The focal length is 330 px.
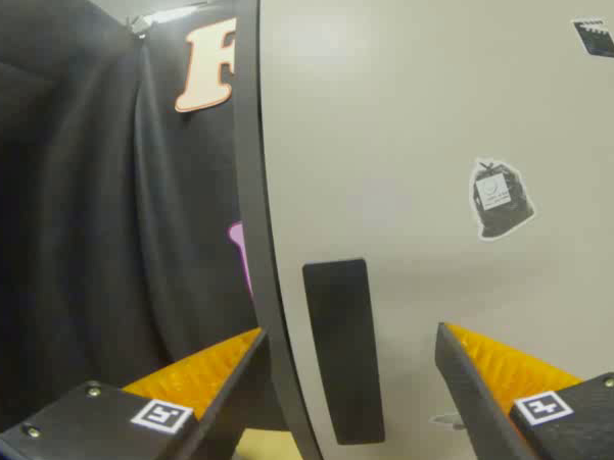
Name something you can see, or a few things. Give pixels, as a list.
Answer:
- dark upright rectangular handle (341, 351)
- smaller dark sticker (597, 38)

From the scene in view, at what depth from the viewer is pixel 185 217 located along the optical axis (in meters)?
0.806

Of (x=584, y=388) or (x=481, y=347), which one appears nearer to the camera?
(x=584, y=388)

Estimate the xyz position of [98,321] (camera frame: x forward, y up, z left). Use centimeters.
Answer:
(62.5, -24.7, 47.8)

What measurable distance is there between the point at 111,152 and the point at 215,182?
11.81 inches

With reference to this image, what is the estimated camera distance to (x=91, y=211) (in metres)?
0.665

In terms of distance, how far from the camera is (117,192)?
0.756 meters

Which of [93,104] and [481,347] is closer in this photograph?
[481,347]

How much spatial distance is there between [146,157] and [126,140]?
8.4cm

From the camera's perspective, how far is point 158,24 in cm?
82.4

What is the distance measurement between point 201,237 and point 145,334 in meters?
0.333

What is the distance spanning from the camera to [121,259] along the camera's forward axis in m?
0.736

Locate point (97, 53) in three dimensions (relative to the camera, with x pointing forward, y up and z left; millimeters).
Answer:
(643, 508, 591)

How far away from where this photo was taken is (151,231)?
2.652 ft

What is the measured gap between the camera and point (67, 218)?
59.2cm

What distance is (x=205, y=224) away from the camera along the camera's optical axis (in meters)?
0.797

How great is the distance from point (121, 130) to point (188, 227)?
0.363 m
